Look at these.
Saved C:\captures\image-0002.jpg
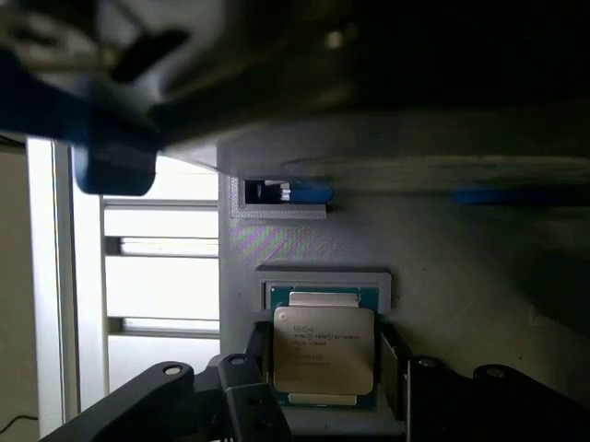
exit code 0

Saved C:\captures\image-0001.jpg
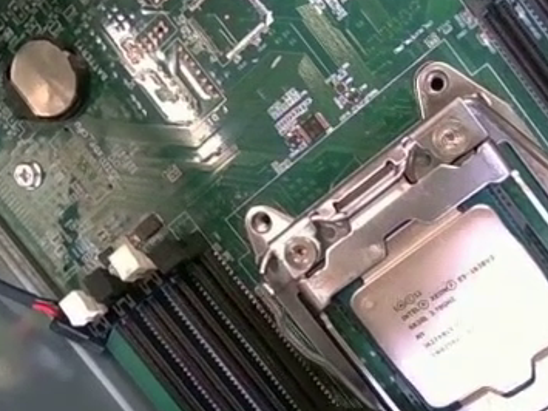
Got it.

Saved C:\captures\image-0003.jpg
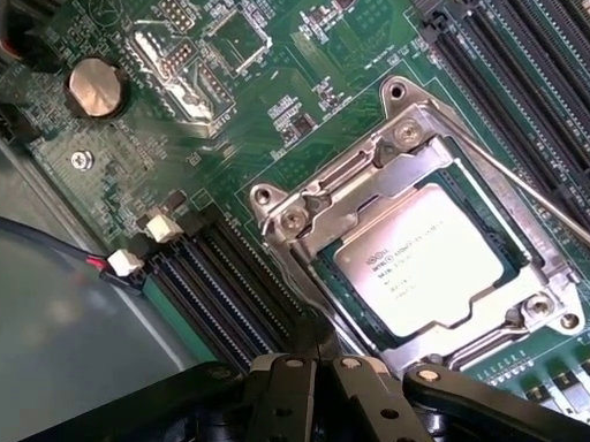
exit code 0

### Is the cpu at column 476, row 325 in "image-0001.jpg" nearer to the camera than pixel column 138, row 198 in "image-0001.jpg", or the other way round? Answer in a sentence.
In the depth comparison of pixel column 138, row 198 in "image-0001.jpg" and the cpu at column 476, row 325 in "image-0001.jpg", the closer one is the cpu at column 476, row 325 in "image-0001.jpg".

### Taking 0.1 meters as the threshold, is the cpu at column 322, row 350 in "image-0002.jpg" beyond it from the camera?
yes

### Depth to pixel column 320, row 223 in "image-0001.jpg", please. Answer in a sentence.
The distance from the camera to pixel column 320, row 223 in "image-0001.jpg" is 0.153 meters.

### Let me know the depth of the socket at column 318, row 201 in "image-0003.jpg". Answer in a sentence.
The estimated depth of the socket at column 318, row 201 in "image-0003.jpg" from the camera is 0.150 meters.

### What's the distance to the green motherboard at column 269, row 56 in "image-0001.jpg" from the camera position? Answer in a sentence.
The estimated depth of the green motherboard at column 269, row 56 in "image-0001.jpg" from the camera is 0.156 meters.

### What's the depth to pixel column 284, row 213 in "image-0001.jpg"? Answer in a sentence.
The camera is separated from pixel column 284, row 213 in "image-0001.jpg" by 0.160 meters.

